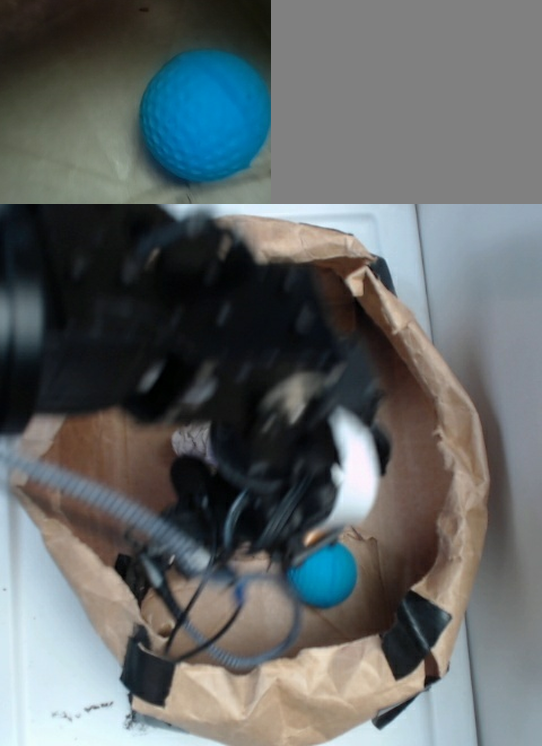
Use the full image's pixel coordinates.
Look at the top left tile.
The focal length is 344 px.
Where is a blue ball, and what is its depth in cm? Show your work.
Location: (204, 113)
Endpoints: (159, 163), (253, 68)
Apparent span = √((253 - 159)² + (163 - 68)²) = 134 px
Actual span ≈ 4.4 cm
Depth = focal length × actual span / apparent span = 344 × 4.4 / 134 = 11.3 cm
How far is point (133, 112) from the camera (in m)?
0.13
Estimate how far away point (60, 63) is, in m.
0.14
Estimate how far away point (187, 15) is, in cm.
13.7
